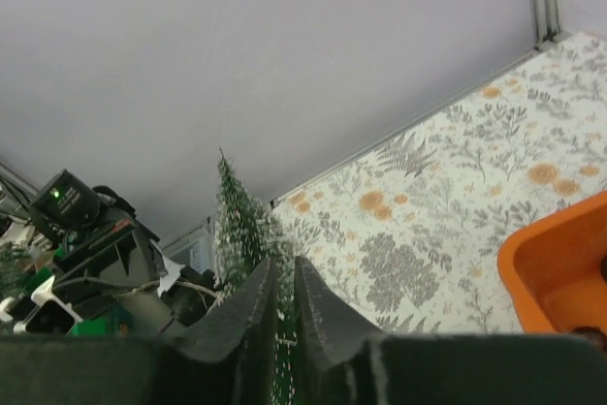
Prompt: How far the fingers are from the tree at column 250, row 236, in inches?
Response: 4.4 in

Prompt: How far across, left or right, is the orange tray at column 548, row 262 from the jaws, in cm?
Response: Right: 29.4 cm

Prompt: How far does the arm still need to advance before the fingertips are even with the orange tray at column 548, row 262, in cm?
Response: 16.6 cm

